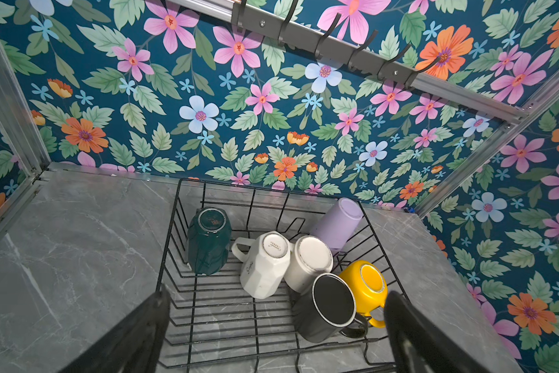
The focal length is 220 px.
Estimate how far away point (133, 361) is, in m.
0.06
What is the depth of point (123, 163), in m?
0.56
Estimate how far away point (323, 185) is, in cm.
72.2
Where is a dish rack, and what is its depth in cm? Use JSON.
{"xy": [229, 329], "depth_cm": 39.6}
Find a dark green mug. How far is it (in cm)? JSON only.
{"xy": [210, 227], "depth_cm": 36.8}
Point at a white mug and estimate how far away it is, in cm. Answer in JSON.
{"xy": [266, 260], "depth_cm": 36.3}
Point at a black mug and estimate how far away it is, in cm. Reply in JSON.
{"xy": [325, 313], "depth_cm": 34.5}
